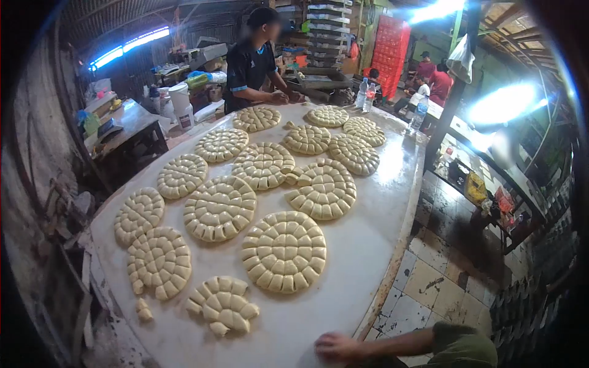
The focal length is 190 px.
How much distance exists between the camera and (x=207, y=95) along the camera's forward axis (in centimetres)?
279.5

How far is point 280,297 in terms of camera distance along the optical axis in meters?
0.462

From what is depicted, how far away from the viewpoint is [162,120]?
2.138 metres

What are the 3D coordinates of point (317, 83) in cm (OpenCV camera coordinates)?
(17.6, -76.2, 126.1)

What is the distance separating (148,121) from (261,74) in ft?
3.814

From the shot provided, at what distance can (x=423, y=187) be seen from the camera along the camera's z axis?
80.53 inches

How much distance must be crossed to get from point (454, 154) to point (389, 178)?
102.31 inches

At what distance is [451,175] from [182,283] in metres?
2.567

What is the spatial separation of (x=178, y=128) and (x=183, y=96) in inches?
20.21

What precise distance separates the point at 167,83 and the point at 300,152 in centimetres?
393.8

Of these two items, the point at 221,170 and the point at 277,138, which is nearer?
the point at 221,170

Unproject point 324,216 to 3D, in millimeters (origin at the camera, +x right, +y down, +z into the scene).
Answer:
(105, 100, 644)

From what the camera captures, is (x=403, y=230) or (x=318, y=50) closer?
(x=403, y=230)

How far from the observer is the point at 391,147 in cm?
97.7

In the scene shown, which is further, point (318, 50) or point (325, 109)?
point (318, 50)

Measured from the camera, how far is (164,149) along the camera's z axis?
1.516 meters

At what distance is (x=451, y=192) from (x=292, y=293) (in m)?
2.731

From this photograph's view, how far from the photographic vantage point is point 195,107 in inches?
105.19

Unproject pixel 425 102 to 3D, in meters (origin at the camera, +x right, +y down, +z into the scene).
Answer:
(0.941, -0.601, 1.032)

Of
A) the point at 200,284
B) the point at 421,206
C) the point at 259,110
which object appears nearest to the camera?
the point at 200,284

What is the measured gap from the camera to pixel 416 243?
1.530 meters

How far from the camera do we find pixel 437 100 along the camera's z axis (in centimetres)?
202.5

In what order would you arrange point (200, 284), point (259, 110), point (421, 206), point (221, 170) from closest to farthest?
point (200, 284), point (221, 170), point (259, 110), point (421, 206)
